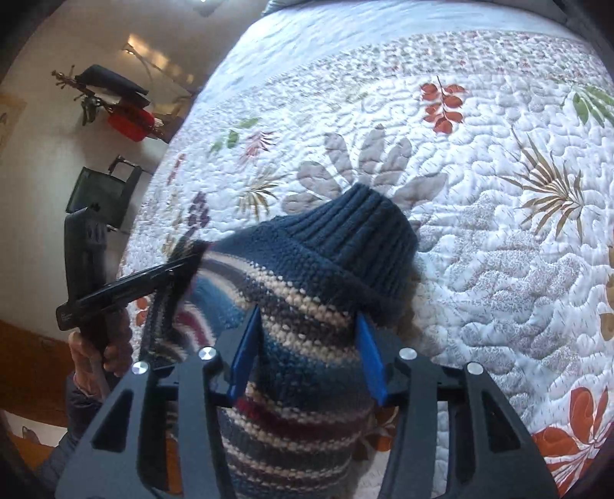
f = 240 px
1. Compared with the surface at (182, 379), is the surface at (276, 56) closer to the camera?
1) Yes
2) No
2
2. I wonder if the surface at (162, 171) is further away from the camera than the surface at (112, 250).
1) No
2) Yes
1
3. Let me know the depth of the surface at (258, 83).
1) 50.6 cm
2) 160.4 cm
3) 90.1 cm
1
4. What's the length of the vector from the surface at (276, 56) to the surface at (162, 171)?
1) 333.1 cm
2) 52.8 cm
3) 180.3 cm
4) 97.6 cm
2
5. Can you tell if the surface at (297, 325) is more than 19 cm away from the camera?
1) Yes
2) No
2
6. Give me the depth of the surface at (353, 120).
1) 27.1 cm
2) 13.2 cm
1
7. How far is it from the surface at (353, 120) over to the surface at (112, 250)?
1) 102.4 cm
2) 215.3 cm
2
